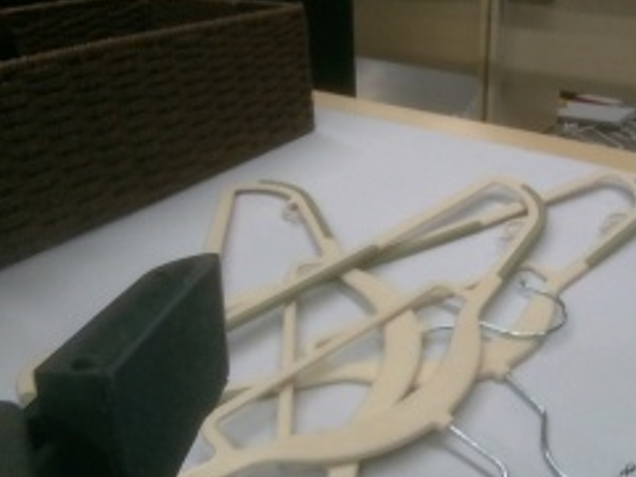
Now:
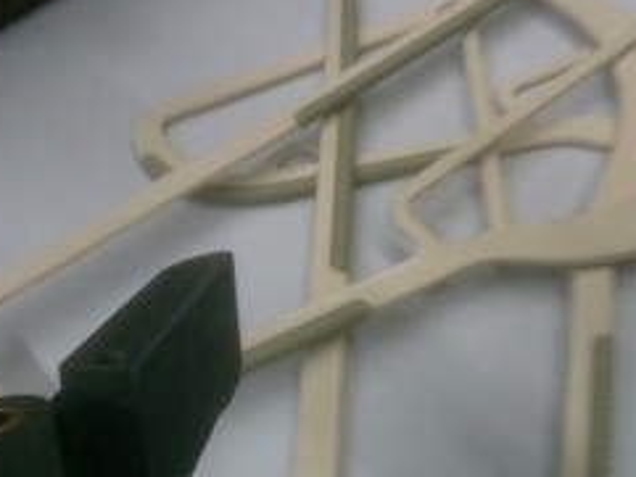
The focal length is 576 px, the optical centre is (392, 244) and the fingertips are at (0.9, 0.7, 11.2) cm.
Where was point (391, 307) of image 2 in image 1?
out of view
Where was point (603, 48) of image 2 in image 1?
[377, 315]
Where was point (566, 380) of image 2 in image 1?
out of view
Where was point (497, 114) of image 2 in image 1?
[295, 360]
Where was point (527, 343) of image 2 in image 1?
out of view
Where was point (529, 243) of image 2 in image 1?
[298, 448]
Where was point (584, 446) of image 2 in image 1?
out of view
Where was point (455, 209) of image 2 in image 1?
[257, 430]
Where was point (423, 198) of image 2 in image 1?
[230, 420]
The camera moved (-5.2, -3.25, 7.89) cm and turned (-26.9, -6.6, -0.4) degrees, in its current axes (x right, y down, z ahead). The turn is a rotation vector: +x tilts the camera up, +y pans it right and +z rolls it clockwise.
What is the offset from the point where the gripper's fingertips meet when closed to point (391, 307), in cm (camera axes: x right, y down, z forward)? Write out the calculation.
Match in image 1: out of view, so can't triangulate
Depth ≈ 17.6 cm
Right of the camera = (x - centre x) · depth / focal length = (391 - 392) · 17.6 / 576 = 0.0 cm
Down from the camera = (y - centre y) · depth / focal length = (307 - 244) · 17.6 / 576 = 1.9 cm
From the fingertips = (right, down, depth) - fingertips = (0.0, 1.9, 17.6) - (0.9, 0.7, 11.2) = (-0.9, 1.2, 6.4) cm
Between the fingers? no
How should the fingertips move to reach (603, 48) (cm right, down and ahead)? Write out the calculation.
Match in image 1: (377, 315)
Lens distortion: small
With the camera's turn undone = (377, 315) rotated by (26.9, 6.6, 0.4) degrees = (446, 35)
Parallax in x = 446 - 603 = -157 px
Pixels from centre = 446 - 392 = 54 px
Depth = (focal length · move right - pixels from centre · move ahead) / parallax = (576 · (-5.2) - 54 · 7.89) / (-157) = (-2995.2 - 426.06) / (-157) = -3421.26 / (-157) = 21.8 cm
Right of the camera = (x - centre x) · depth / focal length = (603 - 392) · 21.8 / 576 = 8.0 cm
Down from the camera = (y - centre y) · depth / focal length = (48 - 244) · 21.8 / 576 = -7.4 cm
From the fingertips = (right, down, depth) - fingertips = (8.0, -7.4, 21.8) - (0.9, 0.7, 11.2) = (7.1, -8.1, 10.6) cm
Between the fingers? no
